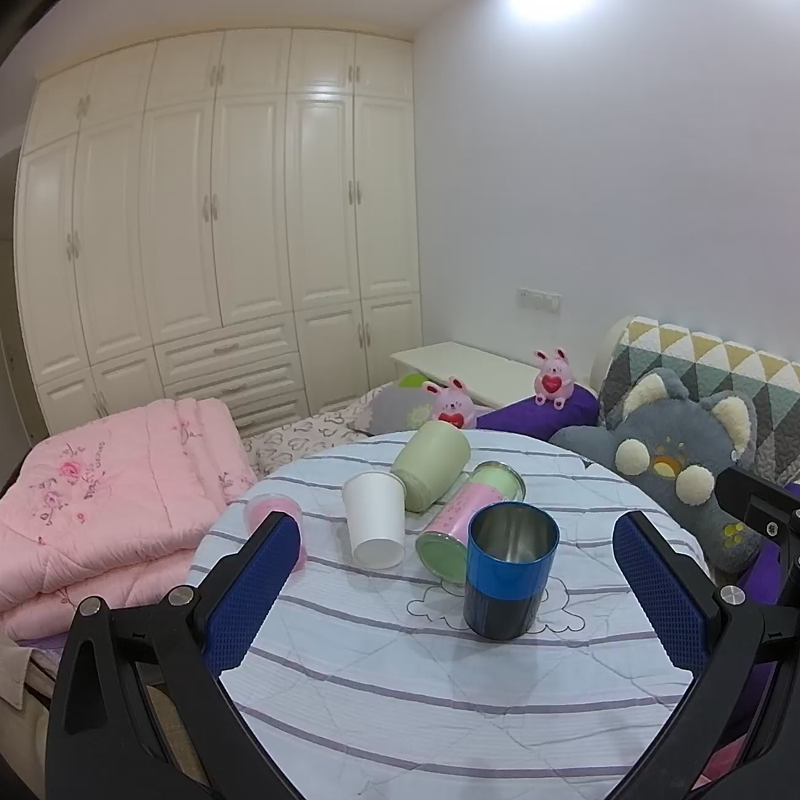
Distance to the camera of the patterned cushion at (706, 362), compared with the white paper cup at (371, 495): farther.
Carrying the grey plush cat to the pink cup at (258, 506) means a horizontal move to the left in the frame.
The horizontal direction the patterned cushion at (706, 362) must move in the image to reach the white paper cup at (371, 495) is left.
